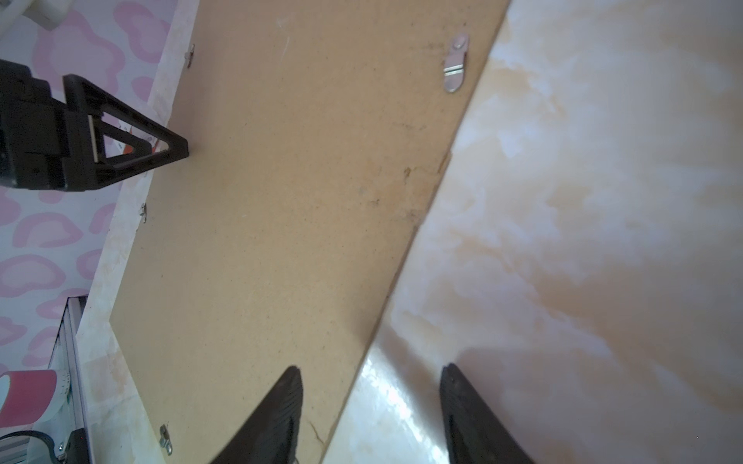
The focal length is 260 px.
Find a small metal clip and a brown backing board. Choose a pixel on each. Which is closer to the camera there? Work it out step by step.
Small metal clip: pixel (460, 44), depth: about 10.6 cm
Brown backing board: pixel (315, 113), depth: about 15.1 cm
Compare the depths: 10.6 < 15.1
Closer to the camera: small metal clip
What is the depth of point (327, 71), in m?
0.149
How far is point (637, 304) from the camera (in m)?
0.072
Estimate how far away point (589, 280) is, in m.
0.078
